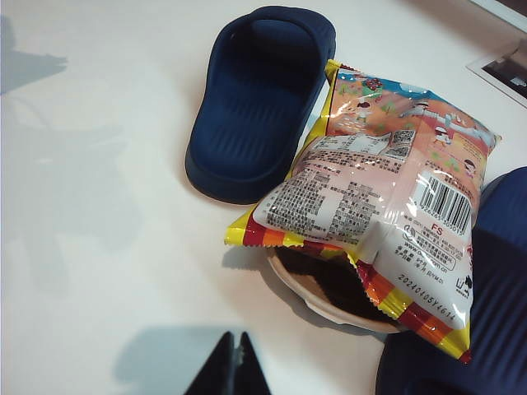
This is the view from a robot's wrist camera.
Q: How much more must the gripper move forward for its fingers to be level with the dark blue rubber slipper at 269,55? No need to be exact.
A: 13 in.
